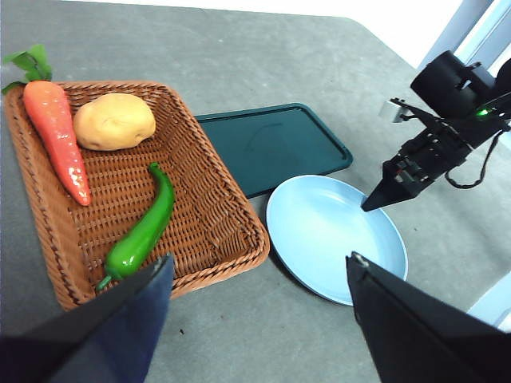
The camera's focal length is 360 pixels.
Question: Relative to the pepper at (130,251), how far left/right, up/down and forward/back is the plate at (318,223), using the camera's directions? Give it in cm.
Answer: right by 20.0 cm, then up by 1.2 cm, then forward by 16.6 cm

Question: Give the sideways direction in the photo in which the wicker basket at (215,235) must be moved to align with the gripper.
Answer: right

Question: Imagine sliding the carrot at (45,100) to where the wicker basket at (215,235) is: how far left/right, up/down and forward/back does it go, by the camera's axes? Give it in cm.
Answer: right by 17.4 cm, then down by 14.6 cm, then forward by 3.2 cm

